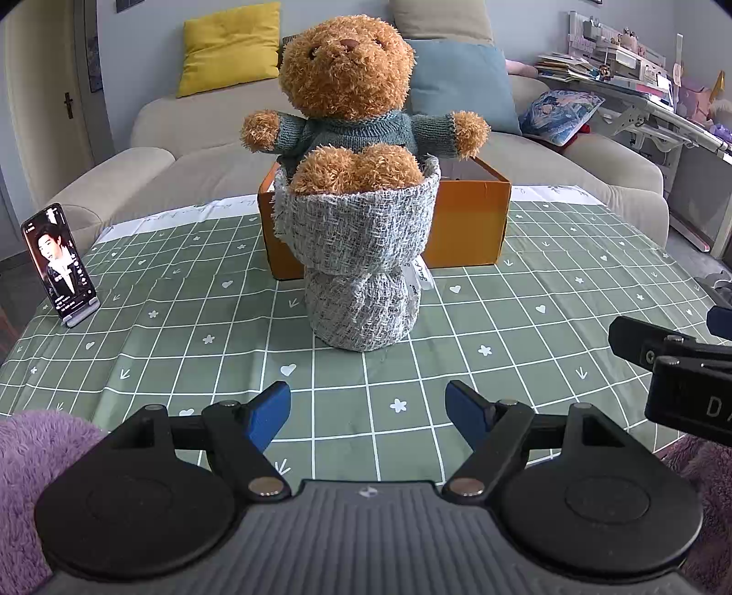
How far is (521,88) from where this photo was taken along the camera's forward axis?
3.800ft

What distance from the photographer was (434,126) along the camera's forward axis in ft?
0.833

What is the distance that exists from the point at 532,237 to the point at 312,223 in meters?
0.407

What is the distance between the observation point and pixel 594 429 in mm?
75

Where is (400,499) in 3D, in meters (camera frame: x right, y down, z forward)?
(0.006, 0.036, 0.055)

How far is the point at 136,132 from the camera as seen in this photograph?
1072 mm

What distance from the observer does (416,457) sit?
9.21 inches

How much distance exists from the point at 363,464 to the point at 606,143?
50.68 inches

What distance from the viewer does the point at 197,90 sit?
41.46 inches

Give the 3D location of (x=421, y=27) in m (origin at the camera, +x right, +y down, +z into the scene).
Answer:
(0.225, -1.148, 1.054)

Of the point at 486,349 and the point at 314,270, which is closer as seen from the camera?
the point at 314,270

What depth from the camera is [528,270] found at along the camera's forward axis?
1.371ft

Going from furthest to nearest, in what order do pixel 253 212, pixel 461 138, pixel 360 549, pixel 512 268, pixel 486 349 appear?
1. pixel 253 212
2. pixel 512 268
3. pixel 486 349
4. pixel 461 138
5. pixel 360 549

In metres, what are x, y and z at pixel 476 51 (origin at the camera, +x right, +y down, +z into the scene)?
(0.433, -1.005, 1.026)

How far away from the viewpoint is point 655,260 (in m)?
0.443

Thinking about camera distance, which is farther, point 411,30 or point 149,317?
point 411,30

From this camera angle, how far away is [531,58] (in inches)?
47.46

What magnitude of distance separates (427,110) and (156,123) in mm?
1099

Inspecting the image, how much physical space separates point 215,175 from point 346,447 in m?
0.805

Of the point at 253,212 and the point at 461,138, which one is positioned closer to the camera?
the point at 461,138

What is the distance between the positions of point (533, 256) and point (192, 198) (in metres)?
0.707

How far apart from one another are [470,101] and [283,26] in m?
0.869

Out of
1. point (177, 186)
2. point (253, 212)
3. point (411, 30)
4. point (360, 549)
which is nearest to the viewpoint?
point (360, 549)
